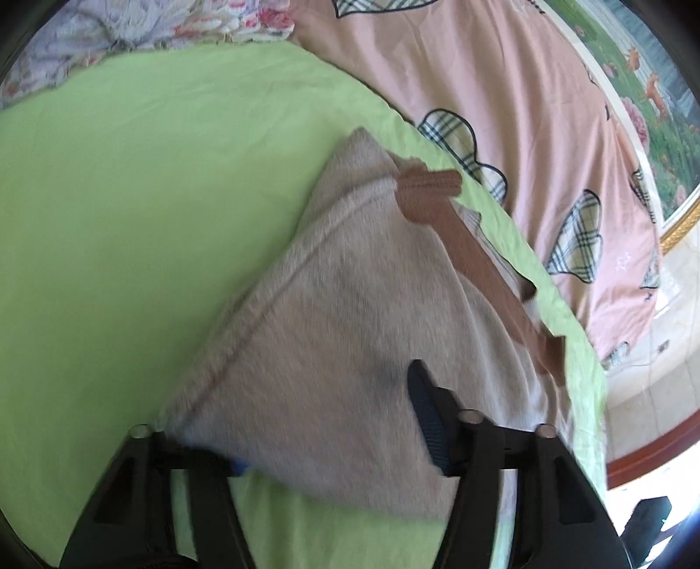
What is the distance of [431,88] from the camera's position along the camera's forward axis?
28.8 cm

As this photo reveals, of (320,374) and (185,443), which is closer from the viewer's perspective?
(185,443)

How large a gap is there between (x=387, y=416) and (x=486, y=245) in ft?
0.81

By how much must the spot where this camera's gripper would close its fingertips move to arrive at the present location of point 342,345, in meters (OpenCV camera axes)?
(-0.001, -0.012, -0.009)

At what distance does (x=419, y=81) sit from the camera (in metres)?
0.29

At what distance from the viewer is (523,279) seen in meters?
0.32

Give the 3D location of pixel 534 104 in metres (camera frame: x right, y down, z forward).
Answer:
(0.280, -0.281, 0.248)

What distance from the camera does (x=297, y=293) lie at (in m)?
0.12

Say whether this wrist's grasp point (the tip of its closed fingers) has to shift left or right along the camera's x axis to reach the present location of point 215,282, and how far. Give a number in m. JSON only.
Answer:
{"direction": "left", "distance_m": 0.060}

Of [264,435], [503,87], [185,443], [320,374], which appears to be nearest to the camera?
[185,443]

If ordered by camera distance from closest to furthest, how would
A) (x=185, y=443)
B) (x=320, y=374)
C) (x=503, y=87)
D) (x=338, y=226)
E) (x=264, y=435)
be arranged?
(x=185, y=443) → (x=264, y=435) → (x=320, y=374) → (x=338, y=226) → (x=503, y=87)

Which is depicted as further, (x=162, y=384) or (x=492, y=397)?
(x=492, y=397)

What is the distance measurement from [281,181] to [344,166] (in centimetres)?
5.2

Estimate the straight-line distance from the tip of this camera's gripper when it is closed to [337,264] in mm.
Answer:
51

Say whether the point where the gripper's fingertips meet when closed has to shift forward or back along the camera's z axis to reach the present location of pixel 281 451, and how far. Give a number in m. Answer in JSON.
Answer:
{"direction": "back", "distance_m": 0.042}

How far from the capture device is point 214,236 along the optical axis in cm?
12.2

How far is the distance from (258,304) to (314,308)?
0.03 meters

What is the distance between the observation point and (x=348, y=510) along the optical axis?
97 mm

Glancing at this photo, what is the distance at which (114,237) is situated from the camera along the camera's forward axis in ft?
0.30

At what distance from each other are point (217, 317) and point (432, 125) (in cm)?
39.2

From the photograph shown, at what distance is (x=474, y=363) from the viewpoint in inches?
5.84

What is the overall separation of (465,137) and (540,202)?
17.3 centimetres

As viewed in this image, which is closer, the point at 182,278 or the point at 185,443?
the point at 185,443

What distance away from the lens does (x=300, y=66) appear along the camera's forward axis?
22.7 centimetres

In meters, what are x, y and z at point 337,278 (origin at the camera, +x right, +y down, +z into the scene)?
(-0.003, -0.008, 0.132)

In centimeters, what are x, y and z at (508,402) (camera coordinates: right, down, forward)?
(11.8, 7.7, 16.0)

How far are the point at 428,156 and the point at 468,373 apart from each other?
275 mm
